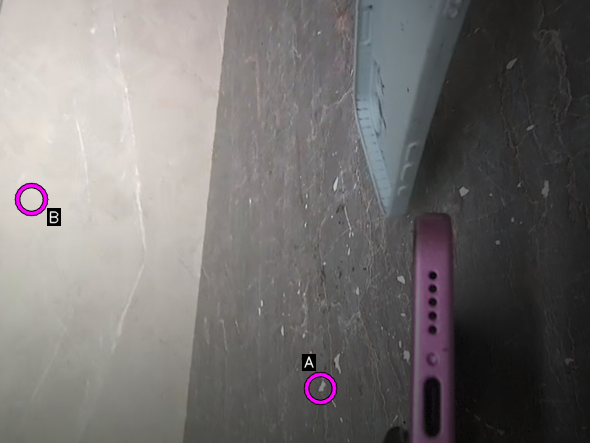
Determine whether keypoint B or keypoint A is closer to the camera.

keypoint A

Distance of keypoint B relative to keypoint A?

42.9 centimeters

